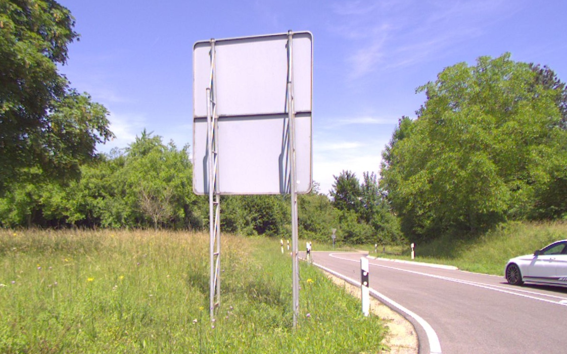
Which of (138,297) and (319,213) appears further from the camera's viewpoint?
(319,213)

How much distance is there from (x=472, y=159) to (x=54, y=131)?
79.8 ft

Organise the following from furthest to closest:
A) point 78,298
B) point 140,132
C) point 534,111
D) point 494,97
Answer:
point 140,132, point 494,97, point 534,111, point 78,298

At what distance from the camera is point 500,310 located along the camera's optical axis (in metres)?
9.85

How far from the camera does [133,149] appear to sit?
157ft

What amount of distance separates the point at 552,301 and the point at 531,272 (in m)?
4.13

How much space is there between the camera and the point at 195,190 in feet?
27.6

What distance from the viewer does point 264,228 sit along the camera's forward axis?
60953 millimetres

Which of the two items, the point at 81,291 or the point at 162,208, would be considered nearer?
the point at 81,291

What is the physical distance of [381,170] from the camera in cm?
4529

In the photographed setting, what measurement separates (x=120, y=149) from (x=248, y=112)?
43858 mm

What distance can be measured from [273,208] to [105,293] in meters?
54.0

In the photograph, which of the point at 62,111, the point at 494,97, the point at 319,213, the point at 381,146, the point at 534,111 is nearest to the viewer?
the point at 62,111

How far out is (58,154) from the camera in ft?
44.1

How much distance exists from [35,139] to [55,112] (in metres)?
0.94

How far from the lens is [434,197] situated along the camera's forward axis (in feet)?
129

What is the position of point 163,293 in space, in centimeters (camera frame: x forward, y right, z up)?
(792, -196, -183)

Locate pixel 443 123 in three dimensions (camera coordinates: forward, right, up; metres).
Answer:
(36.93, 10.86, 3.44)

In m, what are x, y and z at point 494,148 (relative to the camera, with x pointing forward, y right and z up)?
(30.71, 11.79, 1.47)

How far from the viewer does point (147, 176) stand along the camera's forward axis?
41.8 m

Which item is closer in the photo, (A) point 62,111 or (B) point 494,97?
(A) point 62,111

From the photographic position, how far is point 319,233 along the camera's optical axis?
72.8 meters

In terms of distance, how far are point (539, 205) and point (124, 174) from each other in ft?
123
